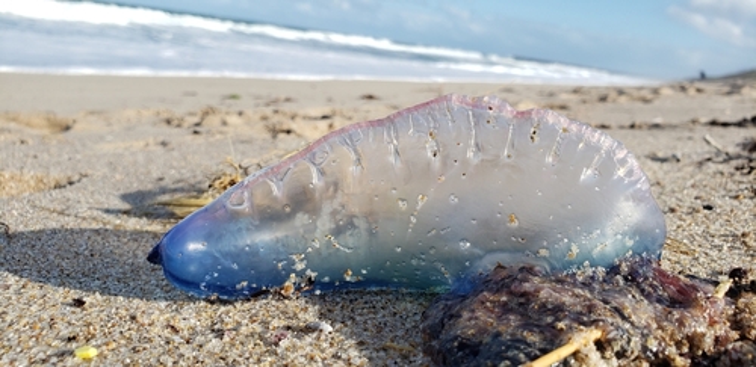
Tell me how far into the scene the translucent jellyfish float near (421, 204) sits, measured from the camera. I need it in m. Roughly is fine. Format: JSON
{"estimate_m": 0.30}
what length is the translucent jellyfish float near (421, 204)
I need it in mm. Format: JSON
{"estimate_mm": 150}
